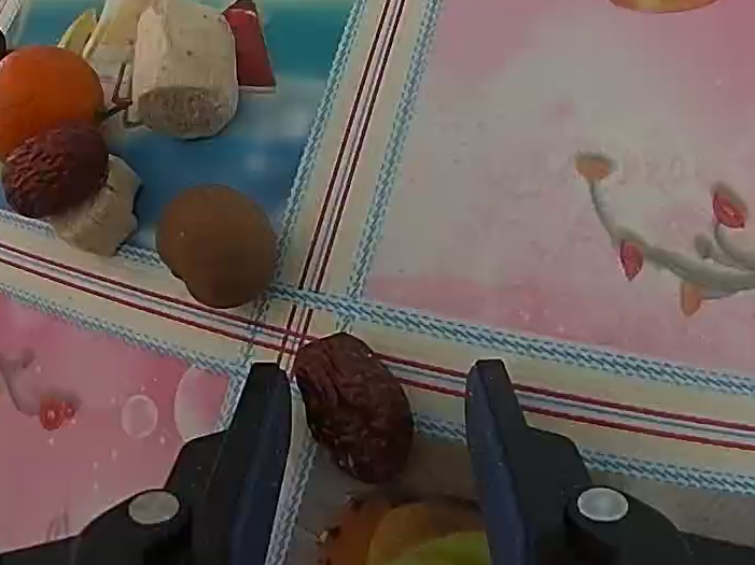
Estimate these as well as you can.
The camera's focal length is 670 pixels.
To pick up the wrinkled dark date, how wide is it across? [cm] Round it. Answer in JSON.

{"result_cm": 2}

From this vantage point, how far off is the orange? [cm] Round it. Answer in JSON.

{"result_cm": 14}

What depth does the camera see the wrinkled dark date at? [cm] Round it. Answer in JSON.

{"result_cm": 12}

